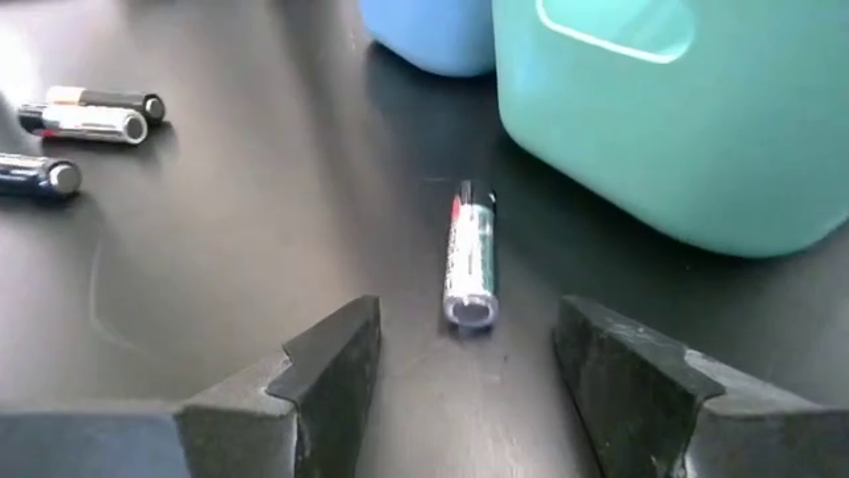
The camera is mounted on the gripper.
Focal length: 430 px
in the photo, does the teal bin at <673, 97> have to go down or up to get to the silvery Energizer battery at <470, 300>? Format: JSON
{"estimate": "down"}

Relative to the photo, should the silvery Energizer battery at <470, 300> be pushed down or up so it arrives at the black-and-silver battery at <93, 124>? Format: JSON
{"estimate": "up"}

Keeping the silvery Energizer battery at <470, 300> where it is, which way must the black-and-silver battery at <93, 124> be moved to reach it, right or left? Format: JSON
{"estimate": "right"}

